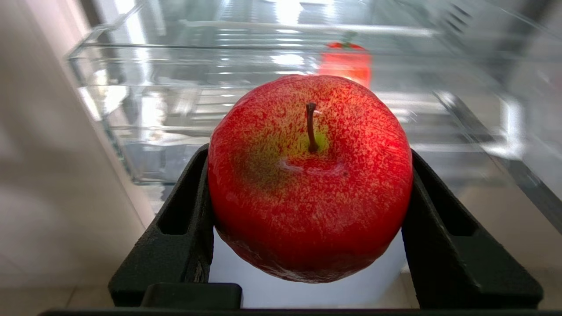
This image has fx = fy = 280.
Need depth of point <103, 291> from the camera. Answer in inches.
Somewhere near 40 inches.
